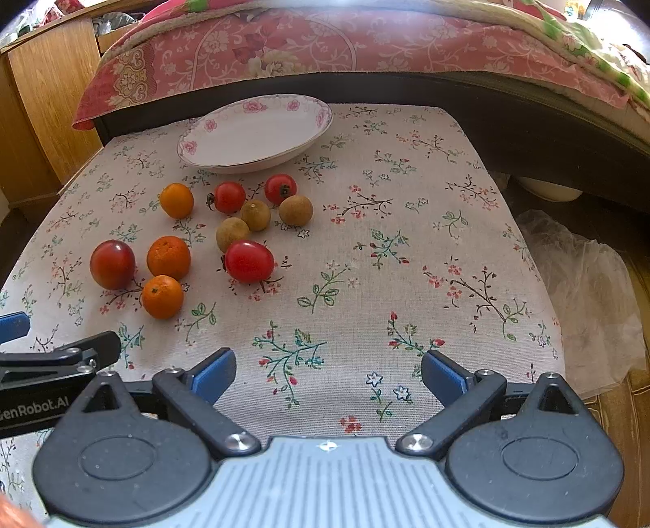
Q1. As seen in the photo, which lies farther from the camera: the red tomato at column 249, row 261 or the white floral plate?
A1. the white floral plate

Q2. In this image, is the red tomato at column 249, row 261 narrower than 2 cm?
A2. no

